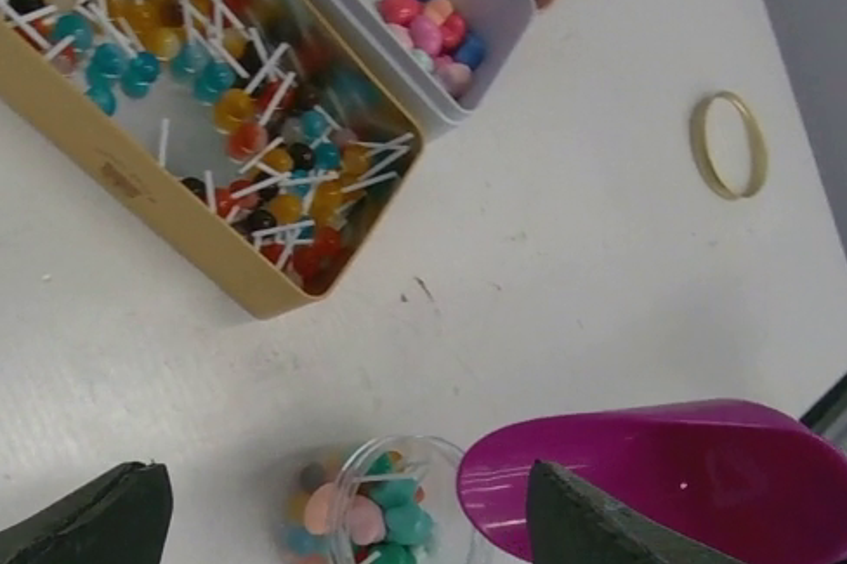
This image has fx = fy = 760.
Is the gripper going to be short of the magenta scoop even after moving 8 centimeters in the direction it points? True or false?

False

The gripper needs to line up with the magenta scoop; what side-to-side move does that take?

Right 11.3 centimeters

